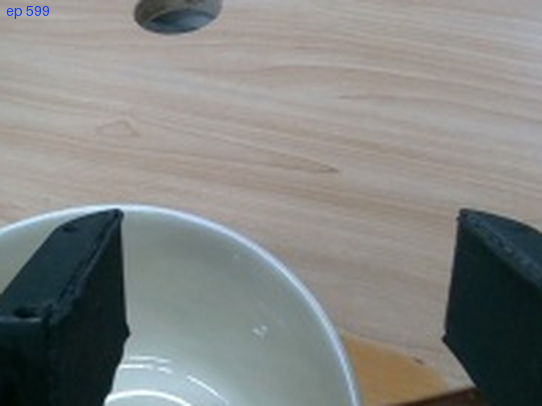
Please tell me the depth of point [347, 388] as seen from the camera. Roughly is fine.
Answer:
13 centimeters
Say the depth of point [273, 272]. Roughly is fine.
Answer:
14 centimeters
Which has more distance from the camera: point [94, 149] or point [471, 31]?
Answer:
point [471, 31]
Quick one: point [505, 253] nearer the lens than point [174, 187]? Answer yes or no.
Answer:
yes
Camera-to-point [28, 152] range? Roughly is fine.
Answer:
27 centimeters
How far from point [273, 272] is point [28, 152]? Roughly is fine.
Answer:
17 centimeters
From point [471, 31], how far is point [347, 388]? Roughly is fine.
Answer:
24 centimeters
